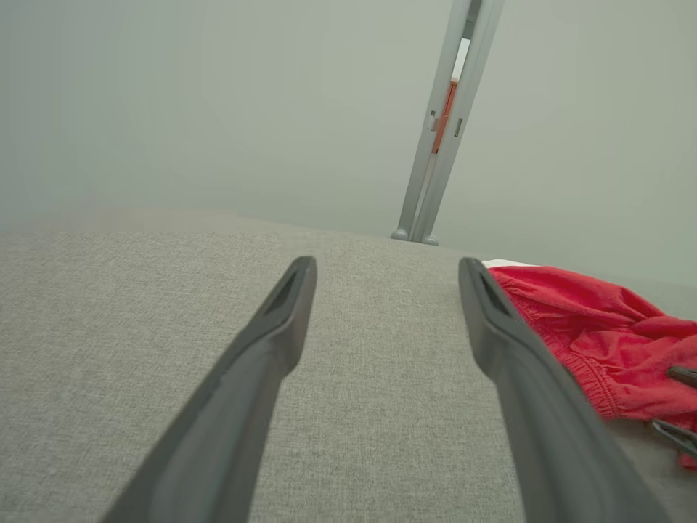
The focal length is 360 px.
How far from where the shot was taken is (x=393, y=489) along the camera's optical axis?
0.20 meters

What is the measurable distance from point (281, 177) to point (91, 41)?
15.11 inches

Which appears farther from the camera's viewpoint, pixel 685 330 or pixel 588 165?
pixel 588 165

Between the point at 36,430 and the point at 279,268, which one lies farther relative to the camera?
the point at 279,268

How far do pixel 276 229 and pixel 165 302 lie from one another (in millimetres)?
166

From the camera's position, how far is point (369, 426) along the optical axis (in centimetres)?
22.4

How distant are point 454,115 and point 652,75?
39.8 centimetres

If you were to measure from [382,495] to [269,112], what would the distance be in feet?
2.12

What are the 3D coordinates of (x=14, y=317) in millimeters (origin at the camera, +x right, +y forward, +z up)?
(-237, 262, -40)

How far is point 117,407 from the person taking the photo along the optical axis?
21.5 cm

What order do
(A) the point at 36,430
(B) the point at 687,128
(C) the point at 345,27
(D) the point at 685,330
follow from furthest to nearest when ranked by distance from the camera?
(B) the point at 687,128 → (C) the point at 345,27 → (D) the point at 685,330 → (A) the point at 36,430

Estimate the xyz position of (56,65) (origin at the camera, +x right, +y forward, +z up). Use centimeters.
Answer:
(-50.9, 62.1, 34.2)

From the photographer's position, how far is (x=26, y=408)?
207mm

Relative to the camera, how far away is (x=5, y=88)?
638mm

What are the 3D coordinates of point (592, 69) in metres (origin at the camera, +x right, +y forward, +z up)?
(0.460, 0.615, 0.364)

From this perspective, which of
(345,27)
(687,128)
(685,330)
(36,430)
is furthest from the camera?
(687,128)

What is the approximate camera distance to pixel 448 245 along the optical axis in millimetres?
807

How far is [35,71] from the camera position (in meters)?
0.62

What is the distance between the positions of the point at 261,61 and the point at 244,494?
698 millimetres

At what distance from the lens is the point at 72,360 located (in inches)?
9.33

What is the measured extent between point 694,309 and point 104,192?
3.399 feet

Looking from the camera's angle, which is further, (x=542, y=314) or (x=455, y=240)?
(x=455, y=240)

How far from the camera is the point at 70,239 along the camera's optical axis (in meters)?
0.36
